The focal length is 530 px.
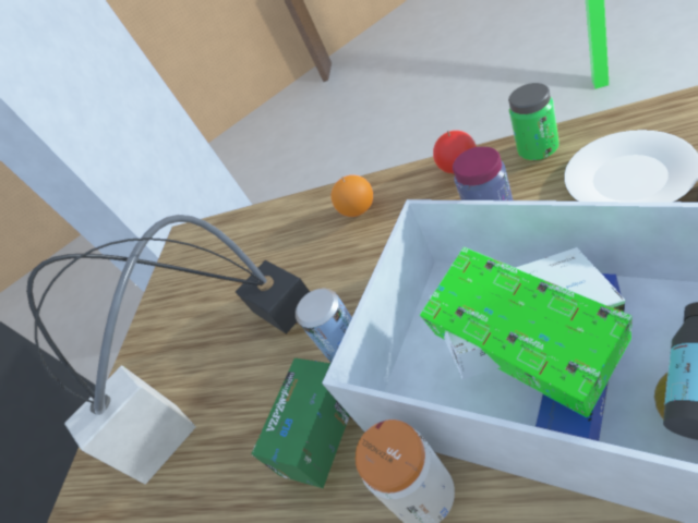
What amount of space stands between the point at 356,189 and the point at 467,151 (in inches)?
9.03

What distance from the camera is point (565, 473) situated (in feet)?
1.53

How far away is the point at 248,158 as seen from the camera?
8.859ft

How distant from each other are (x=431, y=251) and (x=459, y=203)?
0.369 ft

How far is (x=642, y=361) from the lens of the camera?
1.788ft

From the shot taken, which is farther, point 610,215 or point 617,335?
point 610,215

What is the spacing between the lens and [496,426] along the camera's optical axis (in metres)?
0.44

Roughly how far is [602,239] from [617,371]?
14.2 centimetres

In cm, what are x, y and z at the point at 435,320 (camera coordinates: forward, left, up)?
(53.1, -8.7, -6.0)

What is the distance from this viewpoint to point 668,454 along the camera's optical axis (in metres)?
0.48

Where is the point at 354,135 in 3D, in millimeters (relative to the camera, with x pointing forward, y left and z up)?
(2450, -28, 582)

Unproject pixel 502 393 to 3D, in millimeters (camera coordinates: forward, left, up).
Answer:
(581, -168, -145)

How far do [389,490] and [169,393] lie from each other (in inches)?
17.43

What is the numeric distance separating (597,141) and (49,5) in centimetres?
142.9

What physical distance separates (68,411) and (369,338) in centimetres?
122.1

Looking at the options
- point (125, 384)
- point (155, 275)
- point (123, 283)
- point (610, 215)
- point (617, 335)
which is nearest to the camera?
point (617, 335)

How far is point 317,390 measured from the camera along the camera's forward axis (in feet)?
1.96

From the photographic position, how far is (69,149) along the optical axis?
138.5 cm

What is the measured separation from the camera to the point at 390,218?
84.0 centimetres

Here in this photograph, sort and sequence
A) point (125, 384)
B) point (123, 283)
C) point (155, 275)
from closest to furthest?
1. point (123, 283)
2. point (125, 384)
3. point (155, 275)

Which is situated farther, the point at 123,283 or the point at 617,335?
the point at 123,283

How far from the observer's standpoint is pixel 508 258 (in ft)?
2.20

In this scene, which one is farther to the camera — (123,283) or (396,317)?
(396,317)
